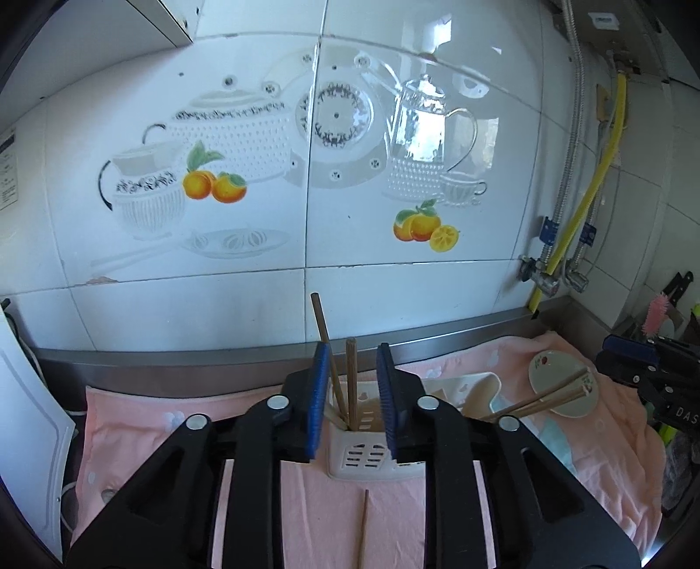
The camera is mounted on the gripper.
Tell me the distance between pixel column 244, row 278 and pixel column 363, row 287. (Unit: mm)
142 mm
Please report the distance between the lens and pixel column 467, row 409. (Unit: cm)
30 cm
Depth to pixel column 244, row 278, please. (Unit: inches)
11 in
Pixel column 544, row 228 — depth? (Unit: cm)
36 cm
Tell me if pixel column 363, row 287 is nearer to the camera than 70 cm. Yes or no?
yes
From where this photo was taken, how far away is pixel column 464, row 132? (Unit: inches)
10 in
